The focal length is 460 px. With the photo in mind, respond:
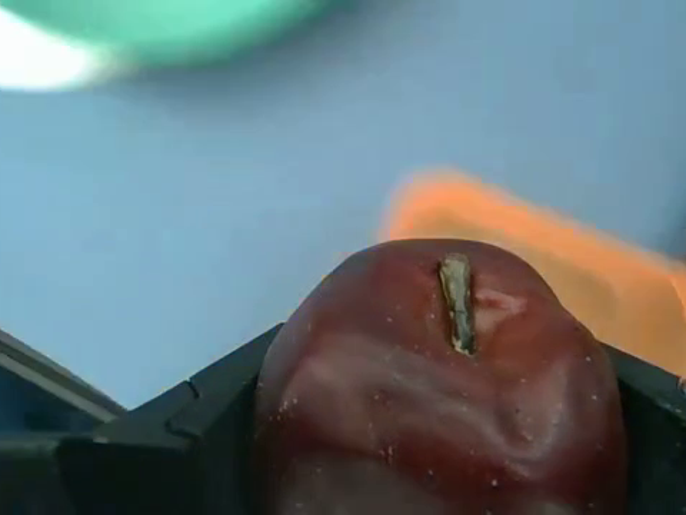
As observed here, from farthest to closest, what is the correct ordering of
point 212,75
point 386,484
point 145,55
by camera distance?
point 212,75 > point 145,55 > point 386,484

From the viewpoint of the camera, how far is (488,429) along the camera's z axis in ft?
0.195

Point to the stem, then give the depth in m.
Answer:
[456,303], 0.071 m

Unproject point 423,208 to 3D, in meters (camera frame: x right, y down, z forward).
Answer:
(0.031, -0.019, 0.176)

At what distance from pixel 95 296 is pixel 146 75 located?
0.115m

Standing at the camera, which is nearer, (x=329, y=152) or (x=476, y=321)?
(x=476, y=321)

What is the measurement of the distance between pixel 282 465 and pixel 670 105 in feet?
0.784

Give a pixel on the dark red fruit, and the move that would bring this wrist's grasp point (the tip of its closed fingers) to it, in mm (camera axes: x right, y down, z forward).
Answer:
(439, 386), offset (-3, -1, -45)

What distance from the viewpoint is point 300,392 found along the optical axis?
0.067m

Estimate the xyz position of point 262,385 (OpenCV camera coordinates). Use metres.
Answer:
(-0.013, 0.021, 0.077)

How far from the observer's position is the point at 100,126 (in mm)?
238

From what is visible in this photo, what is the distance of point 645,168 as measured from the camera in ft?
0.691

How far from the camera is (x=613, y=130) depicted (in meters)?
0.211

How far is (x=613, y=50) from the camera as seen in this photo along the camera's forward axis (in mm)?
209

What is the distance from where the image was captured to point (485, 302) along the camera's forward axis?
0.236ft

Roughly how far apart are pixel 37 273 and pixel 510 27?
26.7cm

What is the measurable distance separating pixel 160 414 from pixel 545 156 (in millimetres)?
206

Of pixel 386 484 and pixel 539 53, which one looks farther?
pixel 539 53

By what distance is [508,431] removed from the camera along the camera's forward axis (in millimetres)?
60
